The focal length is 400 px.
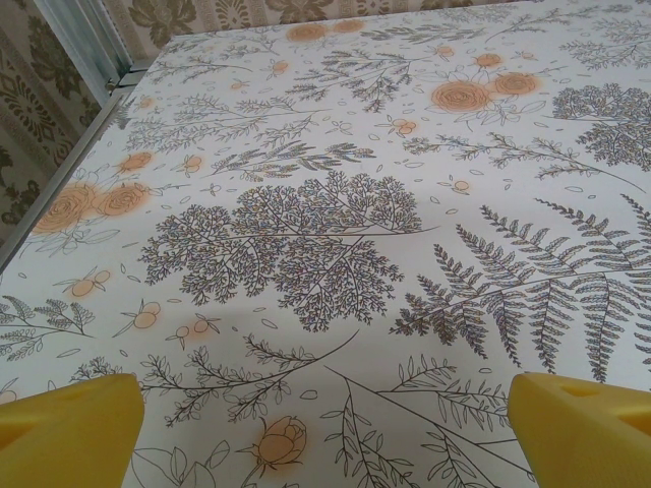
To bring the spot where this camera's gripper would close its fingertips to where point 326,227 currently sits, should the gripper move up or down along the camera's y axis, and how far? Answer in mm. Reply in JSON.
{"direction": "up", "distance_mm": 44}

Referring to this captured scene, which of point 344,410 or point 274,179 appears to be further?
point 274,179

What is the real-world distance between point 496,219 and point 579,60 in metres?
0.181

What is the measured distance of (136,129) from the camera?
30.9 centimetres

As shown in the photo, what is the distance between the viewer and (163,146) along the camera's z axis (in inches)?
11.36

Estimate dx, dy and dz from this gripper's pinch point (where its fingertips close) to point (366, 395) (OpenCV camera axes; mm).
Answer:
(13, 26, 65)

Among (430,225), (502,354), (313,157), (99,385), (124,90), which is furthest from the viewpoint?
(124,90)

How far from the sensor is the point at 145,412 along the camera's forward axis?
0.165m

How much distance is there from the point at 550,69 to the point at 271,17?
0.269 metres

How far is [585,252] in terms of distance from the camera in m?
0.188

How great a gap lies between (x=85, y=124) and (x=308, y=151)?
28.8cm

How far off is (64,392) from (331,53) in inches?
13.36

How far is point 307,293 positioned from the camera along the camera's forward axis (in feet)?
0.634

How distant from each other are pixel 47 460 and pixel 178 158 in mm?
241

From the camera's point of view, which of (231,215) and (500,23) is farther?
(500,23)

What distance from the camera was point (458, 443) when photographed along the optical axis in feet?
0.470

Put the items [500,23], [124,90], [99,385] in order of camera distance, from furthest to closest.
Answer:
[124,90] → [500,23] → [99,385]

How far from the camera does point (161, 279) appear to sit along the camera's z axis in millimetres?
210

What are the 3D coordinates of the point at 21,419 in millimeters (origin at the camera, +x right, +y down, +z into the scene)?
(-55, 31, 71)

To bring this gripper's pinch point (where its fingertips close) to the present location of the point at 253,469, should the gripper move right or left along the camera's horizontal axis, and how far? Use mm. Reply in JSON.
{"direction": "left", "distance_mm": 30}

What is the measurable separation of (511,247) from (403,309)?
0.064 metres

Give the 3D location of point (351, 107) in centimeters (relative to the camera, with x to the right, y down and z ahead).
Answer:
(1.6, -10.1, 29.1)

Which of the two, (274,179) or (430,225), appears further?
(274,179)

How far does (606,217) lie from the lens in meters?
0.199

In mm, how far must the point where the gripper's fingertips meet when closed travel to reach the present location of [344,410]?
70

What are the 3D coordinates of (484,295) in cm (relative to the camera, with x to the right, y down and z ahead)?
(7.1, 2.3, 18.0)

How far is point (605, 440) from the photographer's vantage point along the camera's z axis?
69mm
